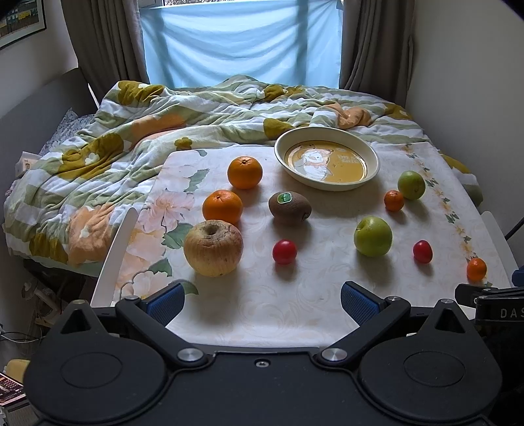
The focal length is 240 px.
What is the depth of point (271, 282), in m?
0.300
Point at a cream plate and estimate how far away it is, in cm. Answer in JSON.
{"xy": [366, 156], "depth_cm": 44.0}
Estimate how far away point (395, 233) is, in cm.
34.2
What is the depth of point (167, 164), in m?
0.469
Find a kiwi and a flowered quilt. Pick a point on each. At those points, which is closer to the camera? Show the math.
Kiwi: pixel (290, 207), depth ≈ 33.0 cm
Flowered quilt: pixel (66, 209), depth ≈ 66.1 cm
Depths: 33.0 < 66.1
Closer: kiwi
